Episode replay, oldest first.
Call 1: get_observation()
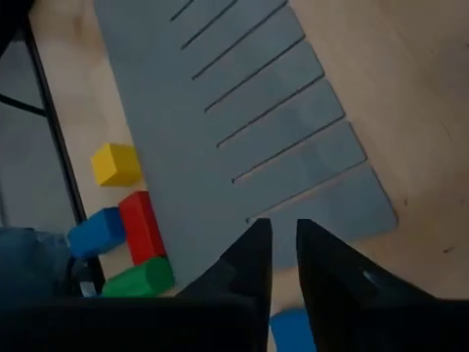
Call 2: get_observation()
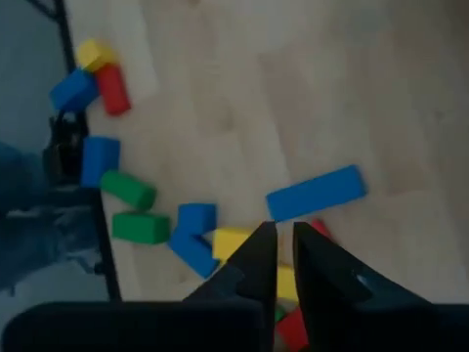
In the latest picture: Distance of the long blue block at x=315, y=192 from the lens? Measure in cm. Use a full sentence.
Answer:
The estimated depth of the long blue block at x=315, y=192 from the camera is 29.6 centimetres.
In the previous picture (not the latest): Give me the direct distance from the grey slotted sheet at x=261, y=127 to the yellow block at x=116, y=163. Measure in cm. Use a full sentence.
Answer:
The grey slotted sheet at x=261, y=127 and the yellow block at x=116, y=163 are 13.4 centimetres apart.
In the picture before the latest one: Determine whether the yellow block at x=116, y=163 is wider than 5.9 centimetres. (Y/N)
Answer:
N
